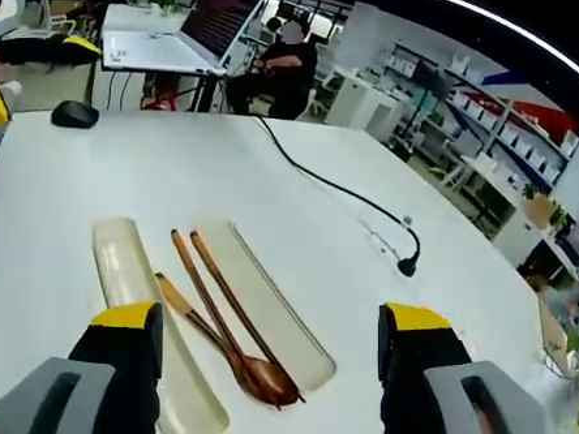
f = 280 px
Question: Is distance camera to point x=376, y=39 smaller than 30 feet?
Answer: Yep

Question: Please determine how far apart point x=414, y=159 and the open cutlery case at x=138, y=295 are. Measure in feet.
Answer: About 14.4 feet, straight-line.

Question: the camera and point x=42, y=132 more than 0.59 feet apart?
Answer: Yep

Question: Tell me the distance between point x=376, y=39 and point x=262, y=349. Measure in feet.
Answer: About 19.2 feet apart.

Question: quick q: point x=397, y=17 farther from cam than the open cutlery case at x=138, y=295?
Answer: Yep

